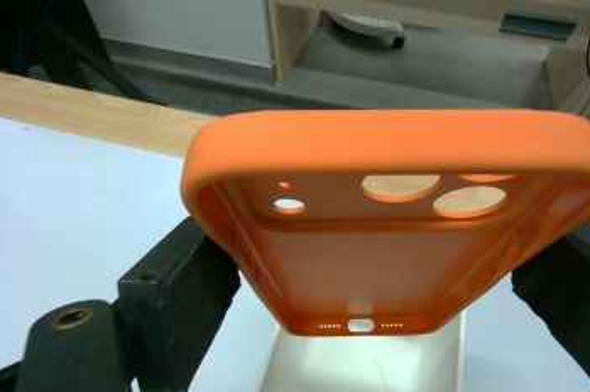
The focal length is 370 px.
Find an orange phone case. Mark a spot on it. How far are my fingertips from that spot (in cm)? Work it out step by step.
Where the fingertips would meet: at (371, 223), depth: about 11.2 cm
Orange phone case: at (391, 222), depth: about 8.0 cm
Ahead = object depth - fingertip depth = 8.0 - 11.2 = -3.2 cm
Right of the fingertips: about 0.2 cm
Down from the fingertips: about -0.2 cm
Straight-line distance = sqrt(ahead^2 + right^2 + down^2) = sqrt((-3.2)^2 + 0.2^2 + (-0.2)^2) = 3.2 cm
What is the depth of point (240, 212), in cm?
7.2
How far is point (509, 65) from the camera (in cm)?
168.9
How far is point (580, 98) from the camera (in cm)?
128.3
